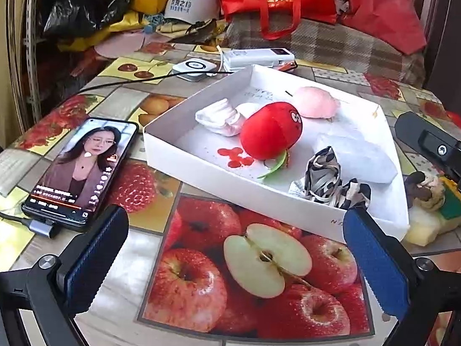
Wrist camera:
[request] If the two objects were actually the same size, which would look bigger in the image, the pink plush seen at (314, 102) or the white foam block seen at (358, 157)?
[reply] The white foam block
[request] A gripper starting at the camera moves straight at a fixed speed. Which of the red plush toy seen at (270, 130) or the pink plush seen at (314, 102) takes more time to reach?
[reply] The pink plush
